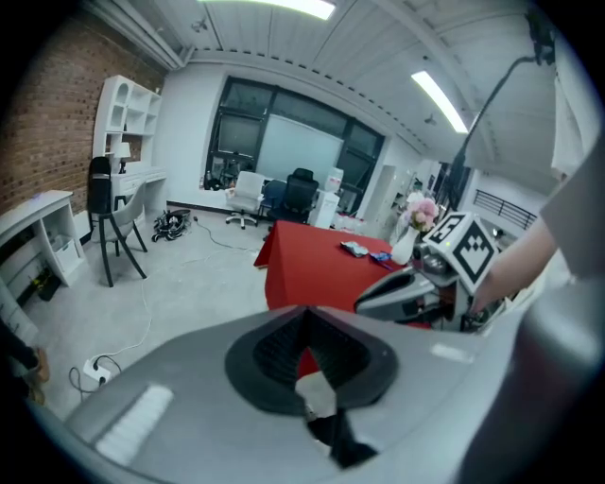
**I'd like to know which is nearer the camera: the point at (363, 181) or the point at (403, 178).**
point at (403, 178)

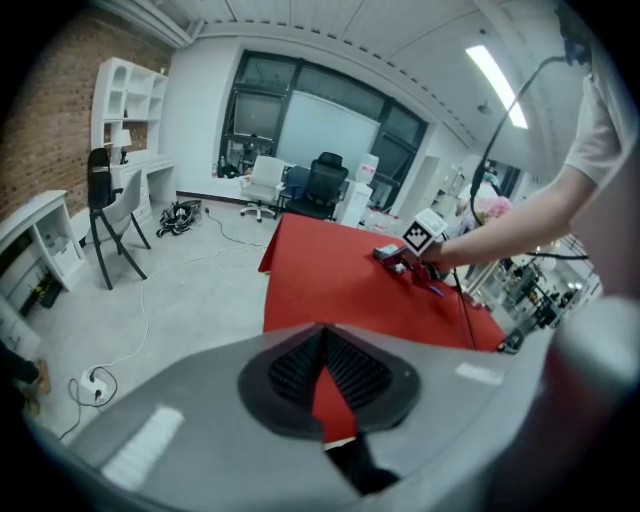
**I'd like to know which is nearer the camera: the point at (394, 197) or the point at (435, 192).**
point at (435, 192)

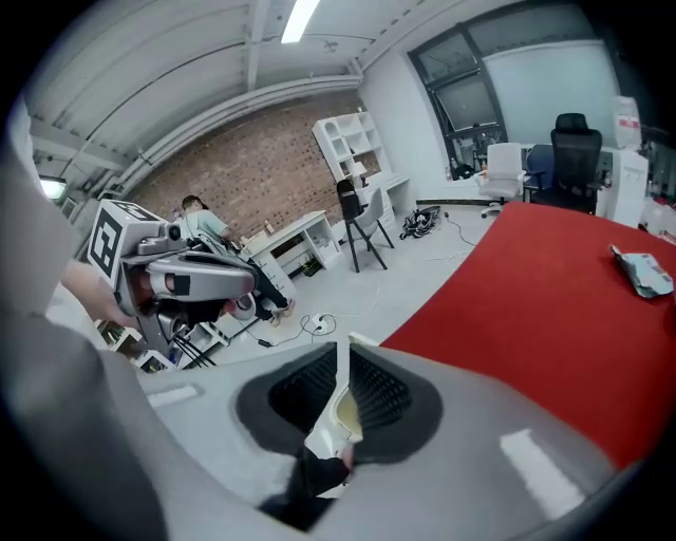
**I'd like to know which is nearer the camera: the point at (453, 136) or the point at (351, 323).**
point at (351, 323)

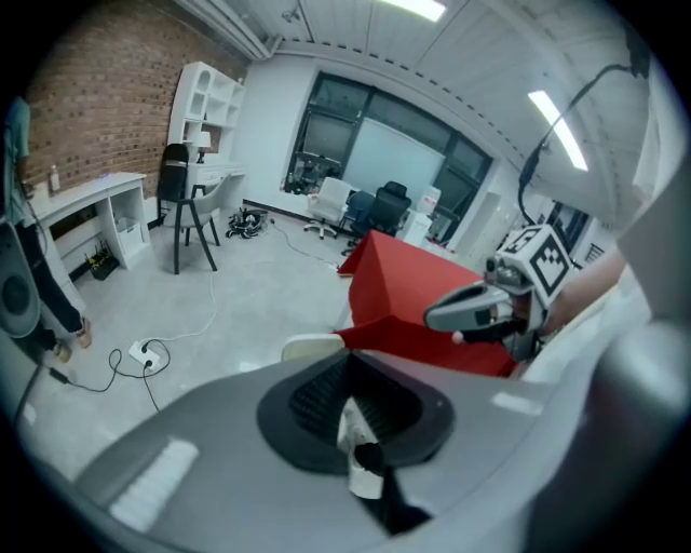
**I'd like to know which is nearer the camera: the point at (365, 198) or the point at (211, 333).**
point at (211, 333)

